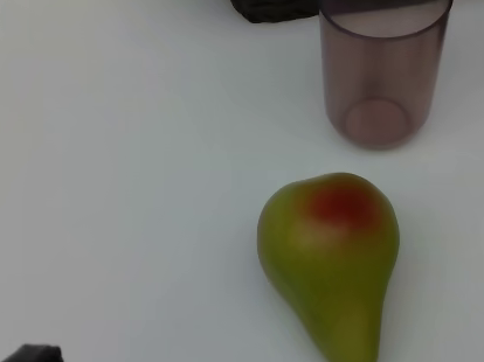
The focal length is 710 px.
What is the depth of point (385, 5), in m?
0.392
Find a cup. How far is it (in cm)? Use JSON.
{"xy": [386, 2], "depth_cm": 39.2}
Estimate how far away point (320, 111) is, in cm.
45.8
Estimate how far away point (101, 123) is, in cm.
45.7
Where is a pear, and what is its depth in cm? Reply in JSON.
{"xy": [329, 236], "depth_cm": 33.5}
